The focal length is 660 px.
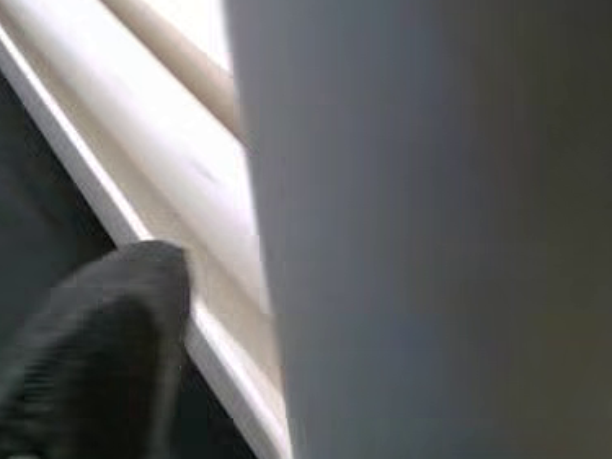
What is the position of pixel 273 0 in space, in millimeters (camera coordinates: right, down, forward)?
(-5, -35, 98)

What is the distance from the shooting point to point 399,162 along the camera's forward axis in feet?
0.264

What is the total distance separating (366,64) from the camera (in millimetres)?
79

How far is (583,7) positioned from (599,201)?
0.83 inches

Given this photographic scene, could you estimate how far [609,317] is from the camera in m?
0.077

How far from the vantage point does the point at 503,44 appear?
0.066m

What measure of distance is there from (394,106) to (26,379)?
1.95 inches

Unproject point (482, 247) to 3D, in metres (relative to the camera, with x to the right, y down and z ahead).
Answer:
(0.021, 0.002, 0.078)

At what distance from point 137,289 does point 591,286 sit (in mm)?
55

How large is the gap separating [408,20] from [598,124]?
0.023 meters

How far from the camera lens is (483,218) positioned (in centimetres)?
7.7

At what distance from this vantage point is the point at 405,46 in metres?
0.073

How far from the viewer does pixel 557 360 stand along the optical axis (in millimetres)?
81

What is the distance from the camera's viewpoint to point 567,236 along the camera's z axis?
0.073 metres

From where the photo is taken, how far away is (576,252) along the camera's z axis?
0.073 meters

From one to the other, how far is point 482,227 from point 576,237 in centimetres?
1.1

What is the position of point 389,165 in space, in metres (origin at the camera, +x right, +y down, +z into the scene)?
(0.010, -0.008, 0.082)
